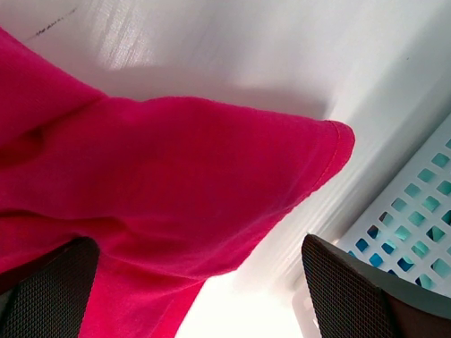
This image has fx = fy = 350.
The off-center distance of the cloth at (34, 162) from the gripper centerline is 5 cm left.
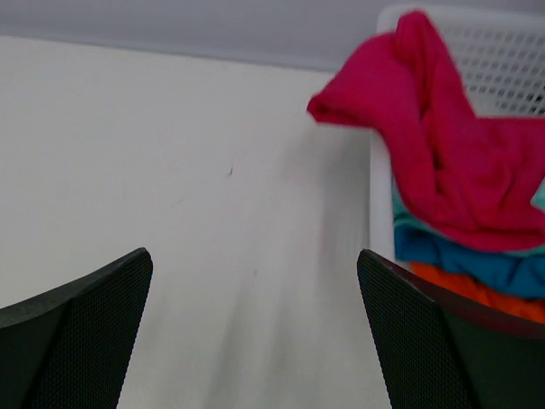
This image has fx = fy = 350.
The off-center distance of the basket at (495, 47) from the gripper centerline is 25 cm right.
